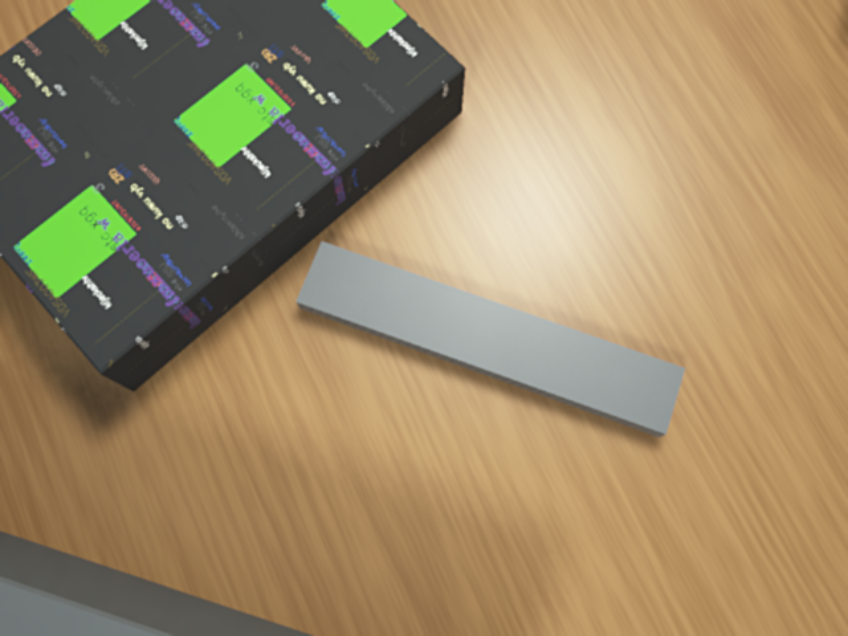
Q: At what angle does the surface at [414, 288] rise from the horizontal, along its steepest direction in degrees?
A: around 0°
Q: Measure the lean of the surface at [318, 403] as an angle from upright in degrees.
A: around 90°
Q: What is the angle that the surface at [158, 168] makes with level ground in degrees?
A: around 0°
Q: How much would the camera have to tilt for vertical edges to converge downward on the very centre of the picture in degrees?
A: around 15°
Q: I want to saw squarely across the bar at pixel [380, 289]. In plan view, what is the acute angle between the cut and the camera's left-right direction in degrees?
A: around 69°
